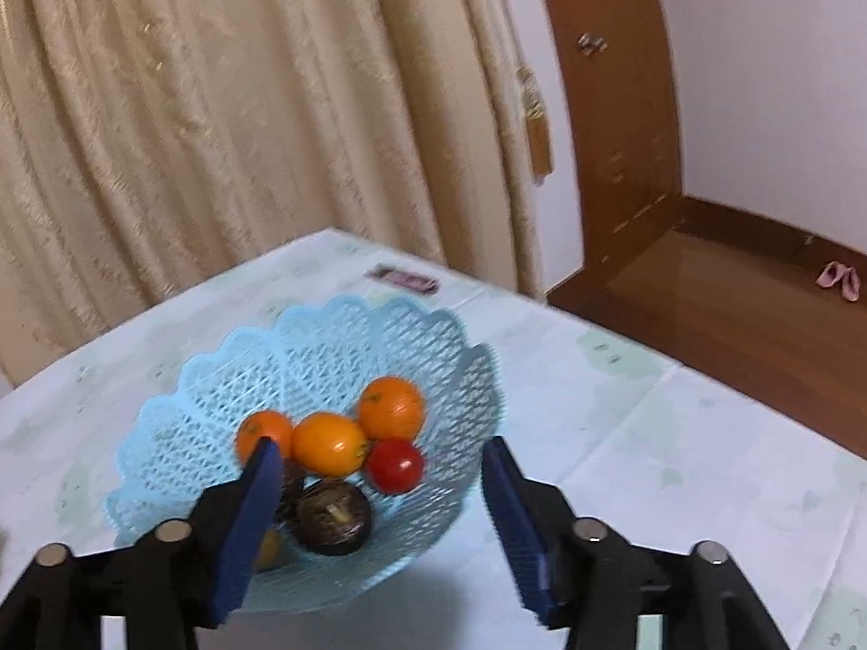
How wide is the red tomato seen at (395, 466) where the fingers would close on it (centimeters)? around 2.9 cm
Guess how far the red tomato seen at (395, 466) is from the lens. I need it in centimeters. around 20.4 cm
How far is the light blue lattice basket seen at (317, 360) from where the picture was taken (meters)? around 0.296 m
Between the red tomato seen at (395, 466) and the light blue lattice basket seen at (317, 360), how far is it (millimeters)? around 115 mm
